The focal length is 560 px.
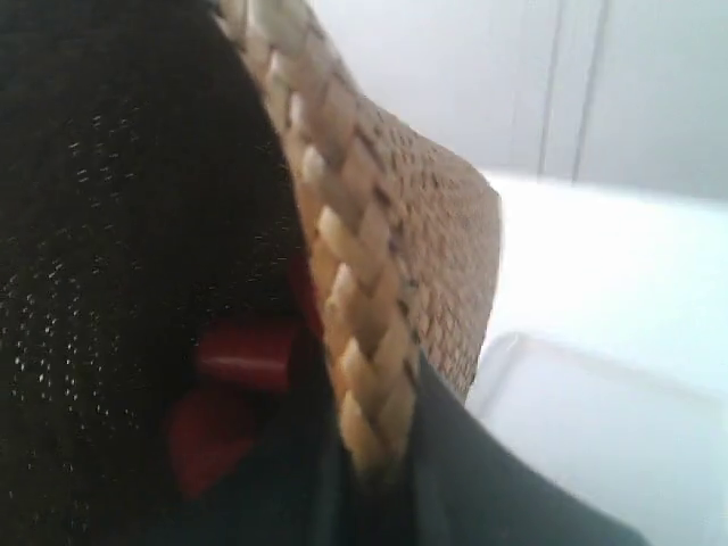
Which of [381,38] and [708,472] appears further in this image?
[381,38]

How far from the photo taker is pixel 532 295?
53.0cm

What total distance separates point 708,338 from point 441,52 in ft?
1.35

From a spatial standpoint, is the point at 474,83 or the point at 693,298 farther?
the point at 474,83

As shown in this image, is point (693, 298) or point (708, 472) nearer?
point (708, 472)

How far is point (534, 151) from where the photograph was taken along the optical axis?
66.3 centimetres

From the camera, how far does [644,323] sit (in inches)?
19.10

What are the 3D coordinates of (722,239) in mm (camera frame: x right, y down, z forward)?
(357, -10, 561)

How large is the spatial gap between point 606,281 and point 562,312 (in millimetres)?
62

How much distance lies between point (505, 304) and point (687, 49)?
28.5cm

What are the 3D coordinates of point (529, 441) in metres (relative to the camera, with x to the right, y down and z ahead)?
(0.121, 0.140, 0.410)

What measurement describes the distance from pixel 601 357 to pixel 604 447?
0.277 feet

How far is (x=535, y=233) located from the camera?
0.60m

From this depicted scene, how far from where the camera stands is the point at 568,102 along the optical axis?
616 mm

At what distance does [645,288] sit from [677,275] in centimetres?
3.6

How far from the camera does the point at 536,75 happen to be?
2.047 feet

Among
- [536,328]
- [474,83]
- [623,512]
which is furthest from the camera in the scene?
[474,83]

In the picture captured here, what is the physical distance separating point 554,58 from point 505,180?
154 millimetres

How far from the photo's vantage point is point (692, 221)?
59.0 cm

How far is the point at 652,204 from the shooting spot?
62.0cm

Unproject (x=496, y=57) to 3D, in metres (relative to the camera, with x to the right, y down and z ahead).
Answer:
(0.151, -0.216, 0.635)

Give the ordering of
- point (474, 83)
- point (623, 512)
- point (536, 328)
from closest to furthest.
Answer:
1. point (623, 512)
2. point (536, 328)
3. point (474, 83)

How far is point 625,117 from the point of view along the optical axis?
587mm
